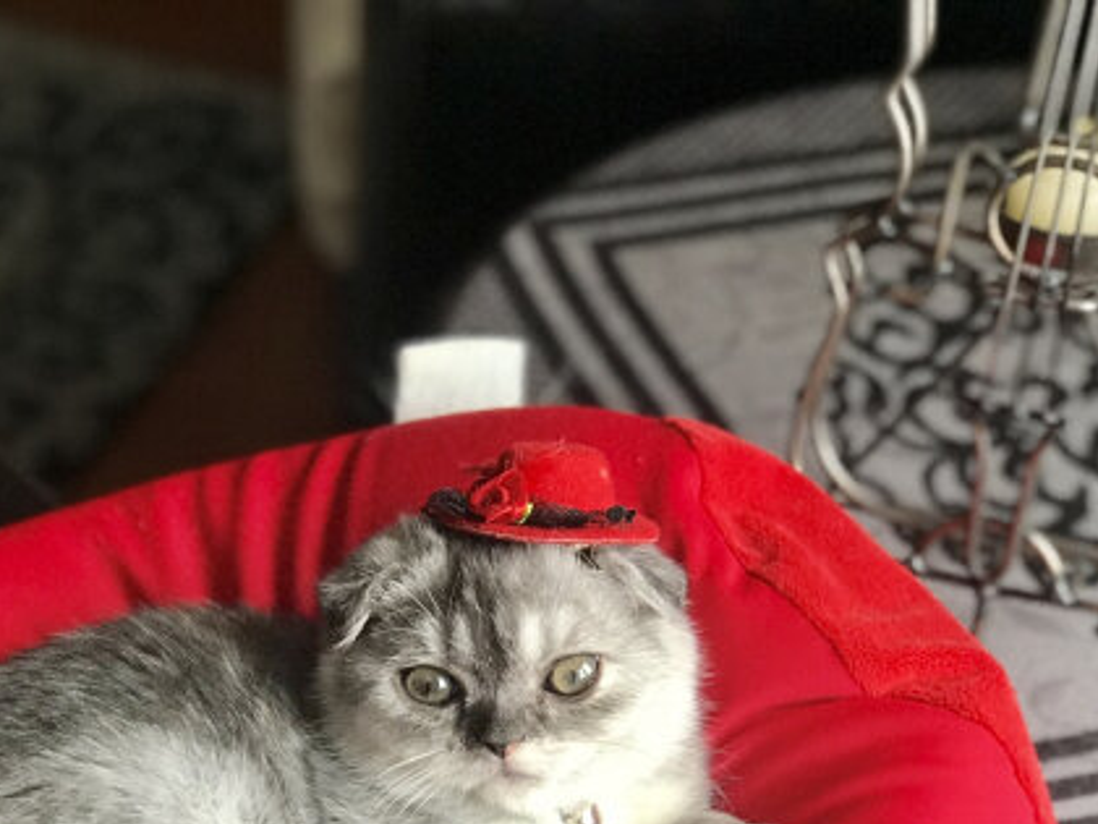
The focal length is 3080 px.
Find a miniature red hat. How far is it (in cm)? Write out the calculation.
Position in the image: (545, 500)
Edge pixels: (432, 495), (654, 524)
Size in pixels = √((654 - 432)² + (524 - 495)²) = 224 px
True size ≈ 5.8 cm
Depth = focal length · true size / size in pixels = 3080 · 5.8 / 224 = 79.8 cm
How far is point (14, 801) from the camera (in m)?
0.767
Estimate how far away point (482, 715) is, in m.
0.795
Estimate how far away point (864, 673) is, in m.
0.820
